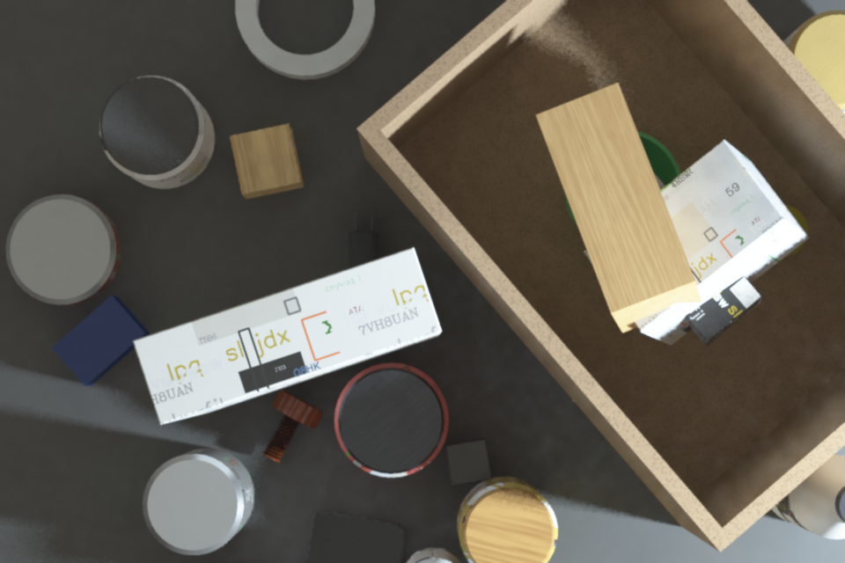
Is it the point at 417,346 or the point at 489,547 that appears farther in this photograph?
the point at 417,346

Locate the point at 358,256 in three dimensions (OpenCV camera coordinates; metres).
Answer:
(-0.049, -0.019, 1.684)

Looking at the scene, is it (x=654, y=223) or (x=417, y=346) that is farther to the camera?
(x=417, y=346)

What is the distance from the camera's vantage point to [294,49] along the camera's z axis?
67.37 inches

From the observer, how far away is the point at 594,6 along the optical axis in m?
1.709

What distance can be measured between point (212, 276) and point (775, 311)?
44.1 cm

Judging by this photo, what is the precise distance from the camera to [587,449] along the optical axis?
1.700m

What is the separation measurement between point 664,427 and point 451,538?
187mm

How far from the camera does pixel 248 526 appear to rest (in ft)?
5.571

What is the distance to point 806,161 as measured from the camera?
1642mm

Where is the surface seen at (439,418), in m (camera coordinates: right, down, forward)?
(0.013, 0.100, 1.596)

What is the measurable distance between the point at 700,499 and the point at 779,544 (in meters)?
0.083

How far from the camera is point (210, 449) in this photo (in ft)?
5.525

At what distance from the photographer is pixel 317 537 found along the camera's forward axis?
1689mm

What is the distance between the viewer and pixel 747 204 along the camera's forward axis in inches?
59.99

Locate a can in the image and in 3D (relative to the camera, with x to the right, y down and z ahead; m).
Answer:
[63, 250], at (-0.275, -0.024, 1.671)

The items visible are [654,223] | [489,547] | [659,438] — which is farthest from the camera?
[659,438]

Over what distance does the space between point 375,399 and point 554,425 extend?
0.573 ft
